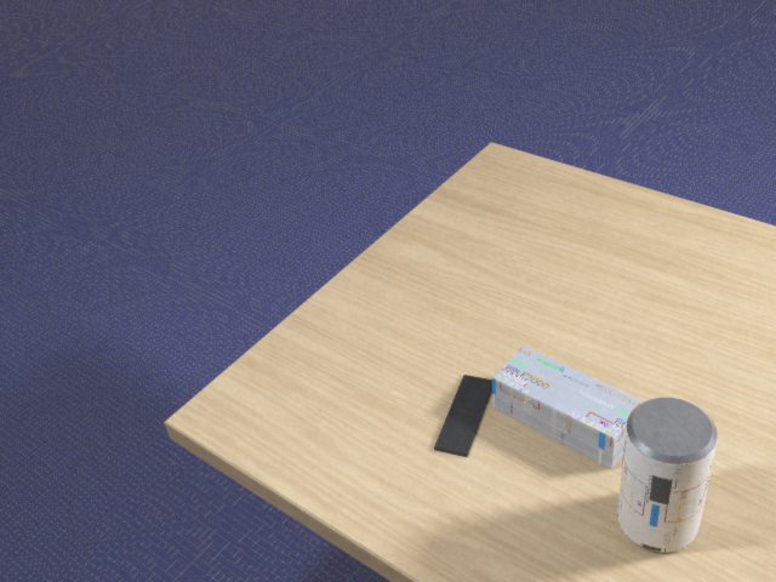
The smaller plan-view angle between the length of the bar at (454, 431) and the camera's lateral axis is 70 degrees.
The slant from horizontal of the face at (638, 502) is 90 degrees.
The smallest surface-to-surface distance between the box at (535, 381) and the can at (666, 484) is 3 centimetres.
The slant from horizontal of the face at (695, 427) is 0 degrees.
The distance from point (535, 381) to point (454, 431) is 9 centimetres.
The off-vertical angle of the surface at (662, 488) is 0 degrees.
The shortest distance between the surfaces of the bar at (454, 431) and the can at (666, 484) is 14 centimetres.
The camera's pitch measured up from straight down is 50 degrees.
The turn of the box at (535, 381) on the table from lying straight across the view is 40 degrees.
